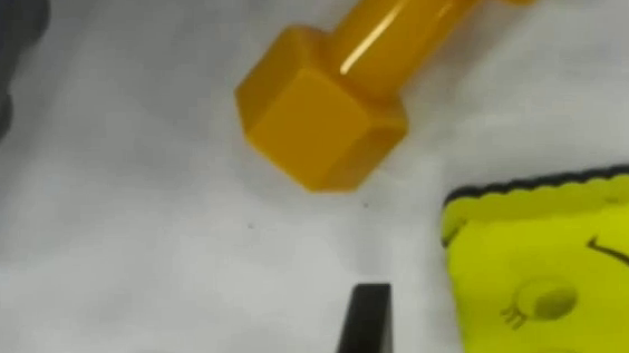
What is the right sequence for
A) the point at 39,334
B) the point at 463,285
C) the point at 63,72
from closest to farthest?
1. the point at 463,285
2. the point at 63,72
3. the point at 39,334

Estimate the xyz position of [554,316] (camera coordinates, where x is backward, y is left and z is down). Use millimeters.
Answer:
(-148, -45, 26)

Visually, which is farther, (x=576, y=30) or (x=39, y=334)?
(x=39, y=334)

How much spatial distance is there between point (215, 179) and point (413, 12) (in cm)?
6.0

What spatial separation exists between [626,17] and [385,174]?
5.6cm

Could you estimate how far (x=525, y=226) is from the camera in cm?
14.3

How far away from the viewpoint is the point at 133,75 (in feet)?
0.558

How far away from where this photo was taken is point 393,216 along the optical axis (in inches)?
6.69

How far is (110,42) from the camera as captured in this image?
0.169 m

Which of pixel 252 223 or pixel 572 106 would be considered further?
pixel 252 223

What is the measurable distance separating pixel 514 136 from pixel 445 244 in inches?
1.09

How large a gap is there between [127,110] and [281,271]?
45 millimetres

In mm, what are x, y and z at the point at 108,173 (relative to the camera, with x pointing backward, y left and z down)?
(-179, 41, 0)

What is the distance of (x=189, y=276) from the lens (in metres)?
0.184

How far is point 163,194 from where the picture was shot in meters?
0.178

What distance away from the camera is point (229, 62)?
0.166m

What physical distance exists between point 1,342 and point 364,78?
0.363ft

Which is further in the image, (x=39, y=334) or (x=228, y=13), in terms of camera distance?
(x=39, y=334)

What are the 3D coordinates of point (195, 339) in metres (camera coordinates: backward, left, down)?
(-0.189, 0.026, 0.036)

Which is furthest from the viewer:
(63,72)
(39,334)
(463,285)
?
(39,334)

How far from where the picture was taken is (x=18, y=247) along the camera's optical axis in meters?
0.189

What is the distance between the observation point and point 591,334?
5.80 inches

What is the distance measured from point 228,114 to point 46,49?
0.036m
